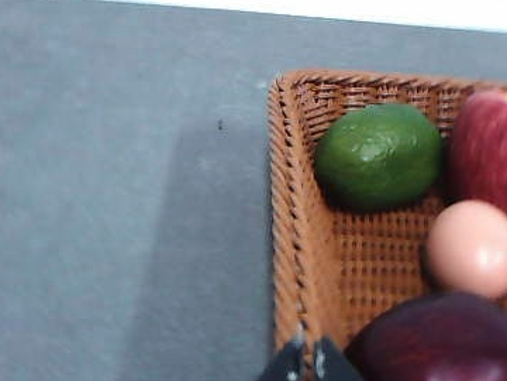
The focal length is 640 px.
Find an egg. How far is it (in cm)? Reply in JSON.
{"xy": [475, 251], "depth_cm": 28.8}
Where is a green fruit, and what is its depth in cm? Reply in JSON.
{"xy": [378, 157], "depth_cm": 33.5}
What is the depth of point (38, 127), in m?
0.433
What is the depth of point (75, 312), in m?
0.292
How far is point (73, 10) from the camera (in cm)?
64.5
